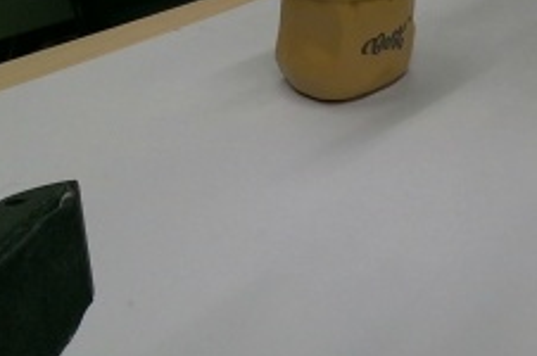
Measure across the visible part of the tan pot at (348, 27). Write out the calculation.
Real size ≈ 7.4 cm
Edge pixels: (281, 9), (411, 18)
Size in pixels = √((411 − 281)² + (18 − 9)²) = 130 px
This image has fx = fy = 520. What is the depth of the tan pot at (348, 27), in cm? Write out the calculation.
Distance from the camera = focal length × real size / size in pixels = 520 × 7.4 / 130 = 29.6 cm
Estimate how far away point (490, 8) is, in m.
0.408
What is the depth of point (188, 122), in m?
0.296
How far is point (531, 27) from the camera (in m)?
0.375
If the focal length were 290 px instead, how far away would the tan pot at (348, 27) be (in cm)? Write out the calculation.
Distance from the camera = focal length × real size / size in pixels = 290 × 7.4 / 130 = 16.5 cm
